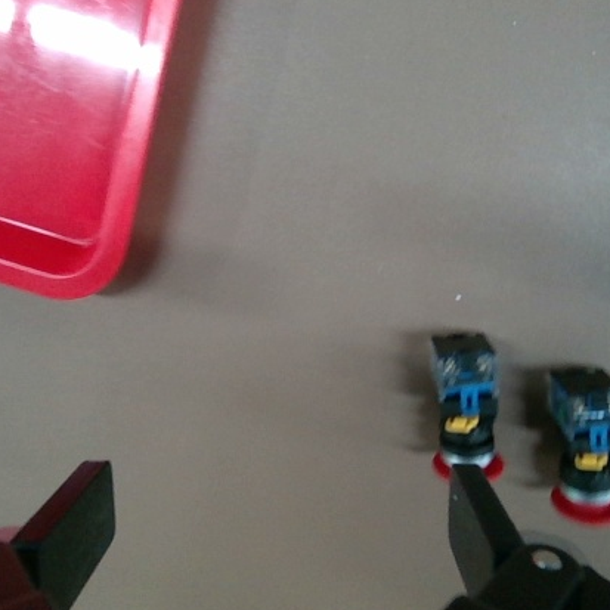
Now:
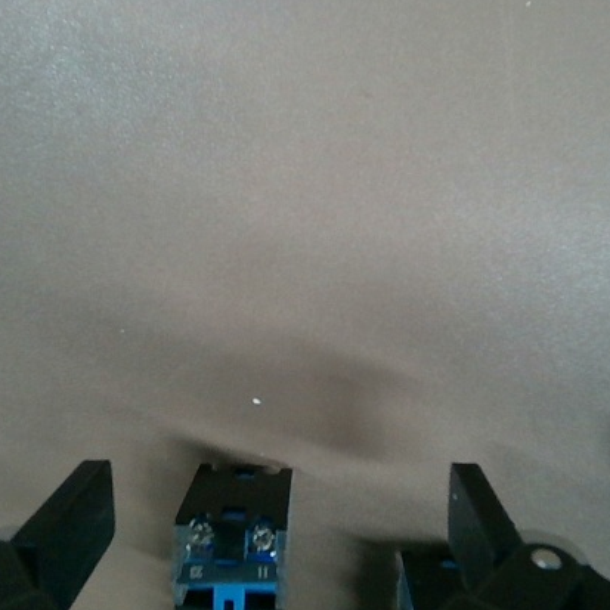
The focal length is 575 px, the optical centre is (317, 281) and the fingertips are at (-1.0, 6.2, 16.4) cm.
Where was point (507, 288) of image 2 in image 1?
[596, 215]
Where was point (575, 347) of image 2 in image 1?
out of view
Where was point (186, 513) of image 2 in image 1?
[440, 355]
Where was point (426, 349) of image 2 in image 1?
[552, 255]
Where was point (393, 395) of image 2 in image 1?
[536, 284]
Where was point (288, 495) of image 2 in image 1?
[488, 343]
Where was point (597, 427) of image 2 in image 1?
out of view
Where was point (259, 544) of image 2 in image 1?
[481, 365]
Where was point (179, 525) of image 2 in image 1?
[438, 360]
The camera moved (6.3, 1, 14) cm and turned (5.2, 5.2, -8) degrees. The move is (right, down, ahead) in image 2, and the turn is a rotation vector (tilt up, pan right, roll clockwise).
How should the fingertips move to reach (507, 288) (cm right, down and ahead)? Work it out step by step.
Match in image 1: (596, 215)
Lens distortion: small, but there's too little parallax to triangulate reliably
Depth by eye ≈ 16.9 cm
Right of the camera = (x − centre x) × depth / focal length = (507 − 317) × 16.9 / 575 = 5.6 cm
Down from the camera = (y − centre y) × depth / focal length = (288 − 281) × 16.9 / 575 = 0.2 cm
From the fingertips = (right, down, depth) − fingertips = (5.6, 0.2, 16.9) − (-1.0, 6.2, 16.4) = (6.6, -6.0, 0.5) cm
Between the fingers? no
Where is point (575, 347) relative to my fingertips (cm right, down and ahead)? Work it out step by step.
Match in image 1: out of view, so can't triangulate
Depth by eye ≈ 17.2 cm
Right of the camera = (x − centre x) × depth / focal length = (575 − 317) × 17.2 / 575 = 7.7 cm
Down from the camera = (y − centre y) × depth / focal length = (347 − 281) × 17.2 / 575 = 2.0 cm
From the fingertips = (right, down, depth) − fingertips = (7.7, 2.0, 17.2) − (-1.0, 6.2, 16.4) = (8.7, -4.2, 0.8) cm
Between the fingers? no
